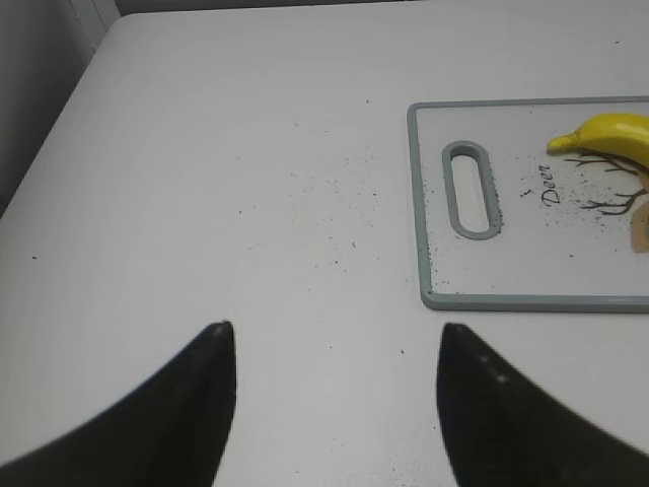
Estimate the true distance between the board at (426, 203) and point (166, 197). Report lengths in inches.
9.2 inches

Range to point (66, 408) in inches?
13.4 inches

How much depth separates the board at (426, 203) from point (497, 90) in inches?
3.4 inches

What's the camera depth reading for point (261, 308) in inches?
14.8 inches

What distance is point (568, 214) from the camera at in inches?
15.9 inches

